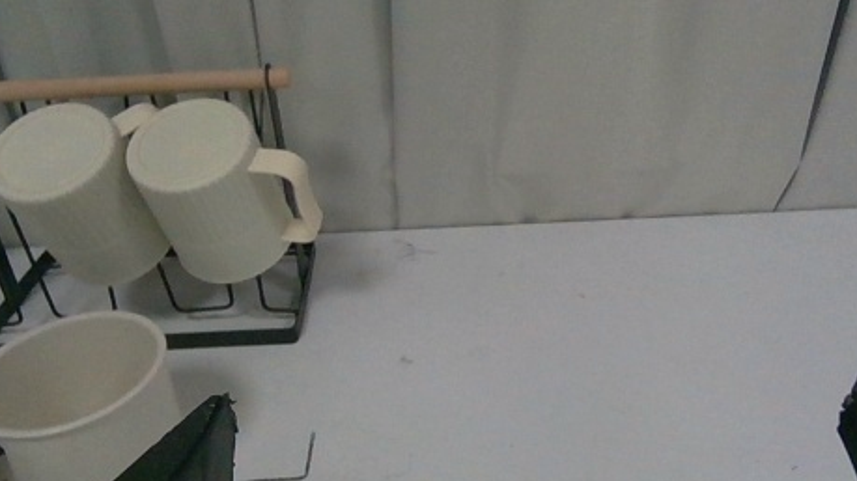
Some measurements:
Input: Assess: is the cup narrow enough for a finger spread of 5 centimeters? Return a boolean.
Output: false
Input: For the cup to reach the rack located at (254,84), which vertical direction in the image does it need to move?
Output: up
Input: With the small white mug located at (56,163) as the fixed target, is the rack located at (254,84) moved down or up in the image?
Output: down
Input: The cup is the destination. Which way should the small white mug be pushed: left or right?
Output: right
